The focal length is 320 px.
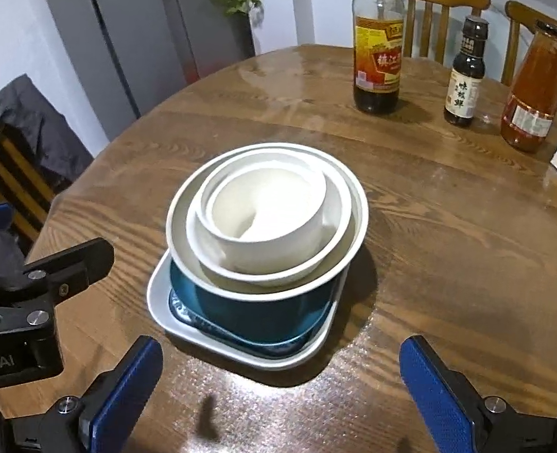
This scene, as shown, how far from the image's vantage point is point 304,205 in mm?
219

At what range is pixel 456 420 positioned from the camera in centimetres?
6.4

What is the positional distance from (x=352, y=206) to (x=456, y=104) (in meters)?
0.276

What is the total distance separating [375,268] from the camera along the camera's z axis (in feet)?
0.835

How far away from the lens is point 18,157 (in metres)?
0.674

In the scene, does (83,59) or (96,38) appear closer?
(96,38)

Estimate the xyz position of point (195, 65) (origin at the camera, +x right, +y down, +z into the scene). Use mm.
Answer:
(-336, -659, 1141)

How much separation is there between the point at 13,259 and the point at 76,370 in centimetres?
70.9

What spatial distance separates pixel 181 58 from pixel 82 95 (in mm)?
886

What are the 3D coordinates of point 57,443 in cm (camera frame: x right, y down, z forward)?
(-5.4, 5.1, 4.9)

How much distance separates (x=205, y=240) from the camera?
0.201 m

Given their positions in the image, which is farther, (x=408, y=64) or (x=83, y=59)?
(x=83, y=59)

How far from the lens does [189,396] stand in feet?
0.666

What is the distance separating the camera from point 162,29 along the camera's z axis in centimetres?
96.7

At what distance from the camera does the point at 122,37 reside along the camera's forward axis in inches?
41.42

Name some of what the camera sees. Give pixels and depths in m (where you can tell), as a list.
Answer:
- teal bowl (263,309)
- table (464,258): 0.248 m
- plate (161,304): 0.237 m

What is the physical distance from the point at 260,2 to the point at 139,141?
3.667 ft

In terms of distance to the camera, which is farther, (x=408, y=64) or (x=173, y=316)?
(x=408, y=64)
